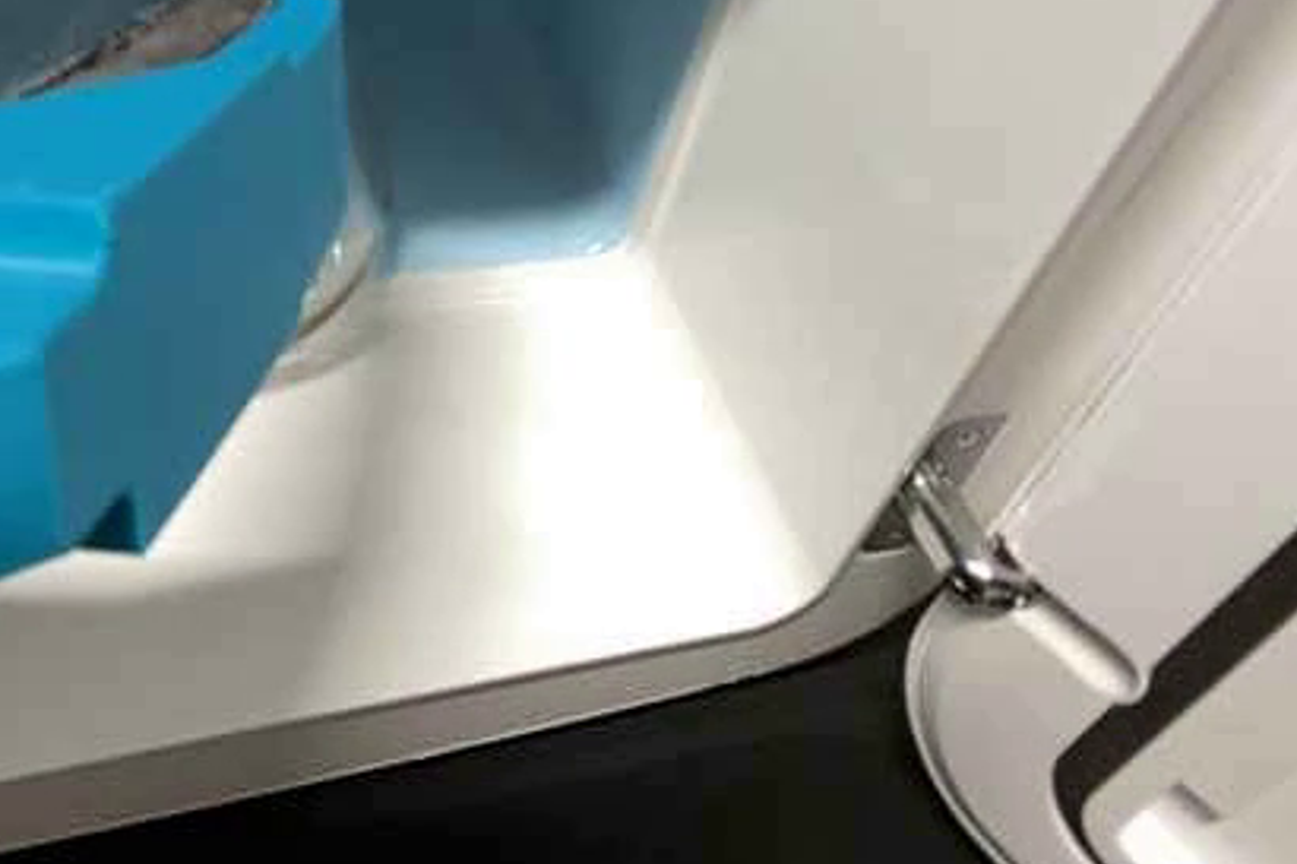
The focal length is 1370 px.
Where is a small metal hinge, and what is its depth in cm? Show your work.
Position in the image: (975, 561)
Opposite edges: (940, 431), (975, 604)
Size in the image = √((975 − 940)² + (604 − 431)²) = 177 px
Real size ≈ 2.5 cm
Distance from the camera = focal length × real size ÷ size in the image = 1370 × 2.5 ÷ 177 = 19.4 cm
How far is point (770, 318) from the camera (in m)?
0.23
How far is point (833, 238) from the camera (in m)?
0.21
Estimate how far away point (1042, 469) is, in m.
0.19
